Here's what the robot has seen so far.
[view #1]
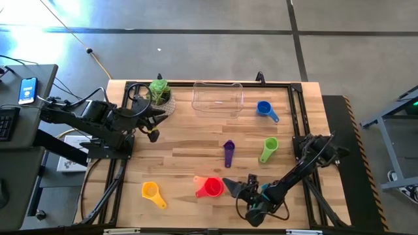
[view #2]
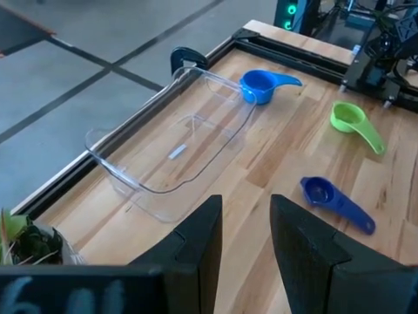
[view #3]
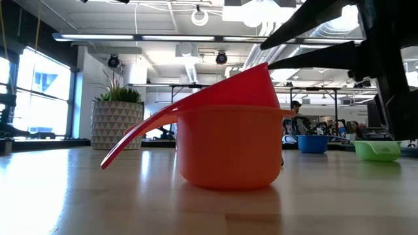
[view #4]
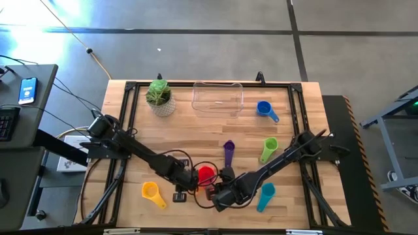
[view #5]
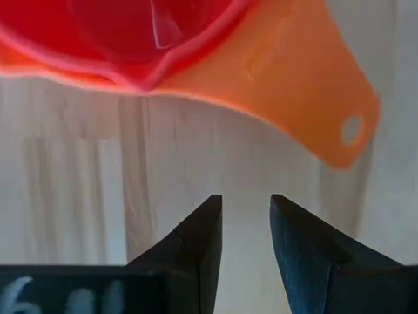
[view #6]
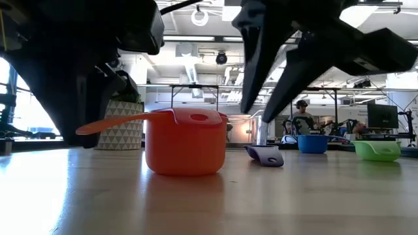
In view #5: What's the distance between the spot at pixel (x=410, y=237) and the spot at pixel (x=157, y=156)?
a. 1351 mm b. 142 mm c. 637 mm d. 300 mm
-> b
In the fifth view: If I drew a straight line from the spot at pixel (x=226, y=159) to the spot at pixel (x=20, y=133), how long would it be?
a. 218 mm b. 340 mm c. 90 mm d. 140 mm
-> c
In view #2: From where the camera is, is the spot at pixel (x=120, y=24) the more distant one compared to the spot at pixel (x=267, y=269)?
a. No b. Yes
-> b
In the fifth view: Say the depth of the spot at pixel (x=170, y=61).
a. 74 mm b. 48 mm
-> a
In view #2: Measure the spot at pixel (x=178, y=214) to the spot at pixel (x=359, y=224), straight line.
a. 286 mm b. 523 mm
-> a
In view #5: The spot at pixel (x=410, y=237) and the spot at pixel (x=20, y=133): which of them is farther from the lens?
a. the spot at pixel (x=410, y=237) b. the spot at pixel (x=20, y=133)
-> a
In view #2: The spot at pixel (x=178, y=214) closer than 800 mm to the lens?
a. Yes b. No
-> a
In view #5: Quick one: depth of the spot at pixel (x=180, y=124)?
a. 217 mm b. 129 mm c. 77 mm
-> b
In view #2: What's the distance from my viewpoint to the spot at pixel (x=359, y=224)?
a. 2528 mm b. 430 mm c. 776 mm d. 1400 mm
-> b
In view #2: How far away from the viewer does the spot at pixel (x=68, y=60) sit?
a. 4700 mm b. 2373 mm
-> b
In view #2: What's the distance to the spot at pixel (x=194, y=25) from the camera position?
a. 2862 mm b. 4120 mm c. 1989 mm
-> a
